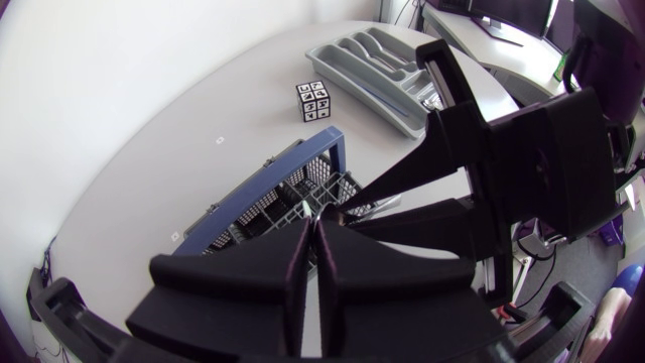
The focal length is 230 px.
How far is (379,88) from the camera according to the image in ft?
1.727

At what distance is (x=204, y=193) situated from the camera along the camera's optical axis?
1.392 ft

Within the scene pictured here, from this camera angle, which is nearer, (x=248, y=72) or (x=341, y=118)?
(x=341, y=118)

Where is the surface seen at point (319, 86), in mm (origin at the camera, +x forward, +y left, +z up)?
(472, -15, 169)

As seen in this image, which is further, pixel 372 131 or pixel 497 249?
pixel 372 131

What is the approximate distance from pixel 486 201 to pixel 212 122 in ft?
1.842

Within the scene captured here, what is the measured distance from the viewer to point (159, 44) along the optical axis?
0.454 metres

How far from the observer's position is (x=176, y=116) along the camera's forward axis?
54.6cm

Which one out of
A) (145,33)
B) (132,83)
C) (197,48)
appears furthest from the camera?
(197,48)

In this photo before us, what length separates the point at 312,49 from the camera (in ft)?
1.812

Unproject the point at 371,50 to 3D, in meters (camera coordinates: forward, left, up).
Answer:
(0.617, -0.177, 0.345)

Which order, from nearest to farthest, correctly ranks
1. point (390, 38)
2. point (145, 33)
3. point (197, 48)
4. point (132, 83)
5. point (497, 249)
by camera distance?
point (497, 249)
point (145, 33)
point (132, 83)
point (197, 48)
point (390, 38)

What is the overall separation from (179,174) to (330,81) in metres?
0.435

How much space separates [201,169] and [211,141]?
75mm

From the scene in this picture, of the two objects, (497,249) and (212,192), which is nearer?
(497,249)

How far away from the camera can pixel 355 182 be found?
28.7 centimetres

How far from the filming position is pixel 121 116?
0.472 m

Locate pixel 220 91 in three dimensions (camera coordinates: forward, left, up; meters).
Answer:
(0.582, 0.261, 0.206)

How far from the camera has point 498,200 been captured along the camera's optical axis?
0.082 m

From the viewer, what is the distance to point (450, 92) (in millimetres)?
105

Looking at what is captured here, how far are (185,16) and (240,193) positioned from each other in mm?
591

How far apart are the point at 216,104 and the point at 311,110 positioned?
27.1 cm

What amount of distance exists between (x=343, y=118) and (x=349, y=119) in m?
0.014
